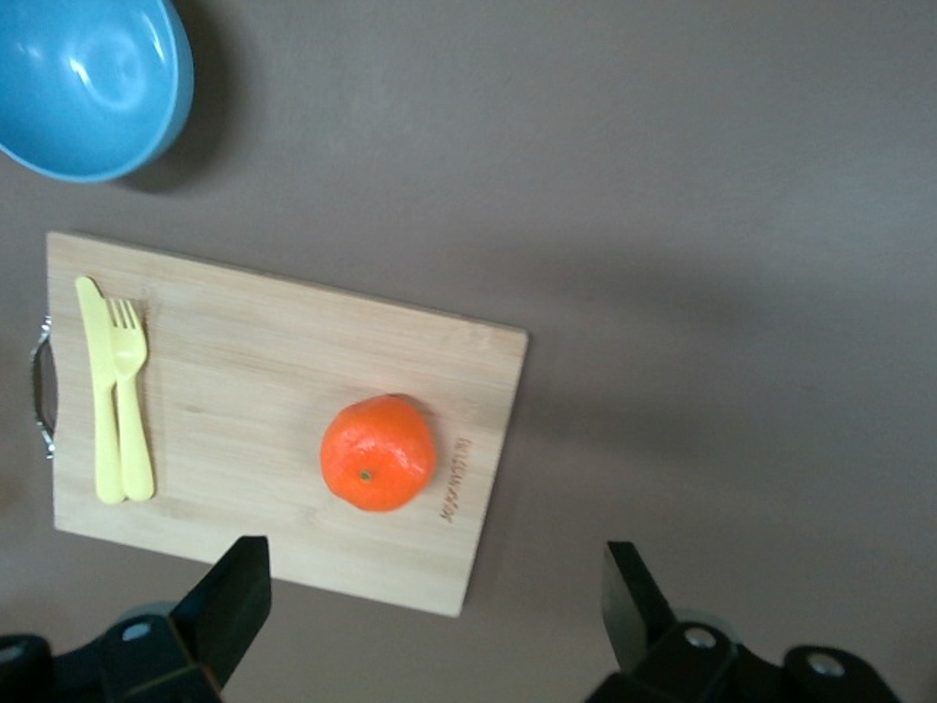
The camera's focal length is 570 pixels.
Input: Would the horizontal pixel coordinate of the centre be larger than that of the cutting board near x=248, y=394?
Output: yes
Input: Someone directly behind the camera, looking where it looks, wants to face the cutting board near x=248, y=394. Should they turn left or right?
Output: left
